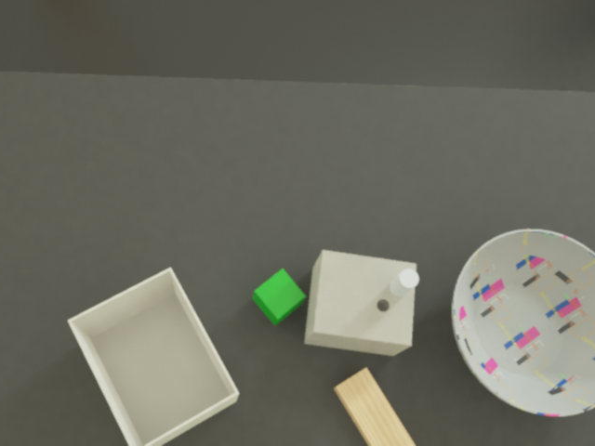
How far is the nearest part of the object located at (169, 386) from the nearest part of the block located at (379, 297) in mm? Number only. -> 81
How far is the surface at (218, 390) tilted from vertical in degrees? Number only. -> 90
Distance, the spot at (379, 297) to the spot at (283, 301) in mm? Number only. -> 88
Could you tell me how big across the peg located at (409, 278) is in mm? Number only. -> 16
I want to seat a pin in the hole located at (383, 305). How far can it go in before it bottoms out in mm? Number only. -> 14
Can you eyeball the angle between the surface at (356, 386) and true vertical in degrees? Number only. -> 90
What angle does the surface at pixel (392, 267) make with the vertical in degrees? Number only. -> 90
